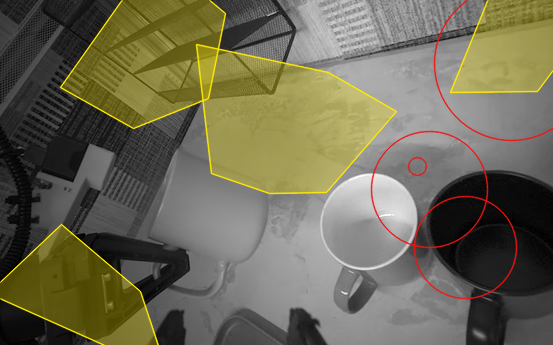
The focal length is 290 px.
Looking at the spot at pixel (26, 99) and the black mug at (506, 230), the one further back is the spot at pixel (26, 99).
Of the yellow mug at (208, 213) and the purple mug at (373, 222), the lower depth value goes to the yellow mug.
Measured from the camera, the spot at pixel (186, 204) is 226 mm away.
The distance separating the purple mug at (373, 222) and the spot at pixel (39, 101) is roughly 662 mm.
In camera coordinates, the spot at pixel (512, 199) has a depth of 254 mm.
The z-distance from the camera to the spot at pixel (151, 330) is 492 mm.
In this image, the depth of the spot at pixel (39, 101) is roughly 539 mm.
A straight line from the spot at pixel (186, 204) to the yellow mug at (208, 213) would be 19 mm long.
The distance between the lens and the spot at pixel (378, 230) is 360 mm.
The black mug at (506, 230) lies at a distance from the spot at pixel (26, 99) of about 775 mm.
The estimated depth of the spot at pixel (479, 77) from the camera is 376 mm.
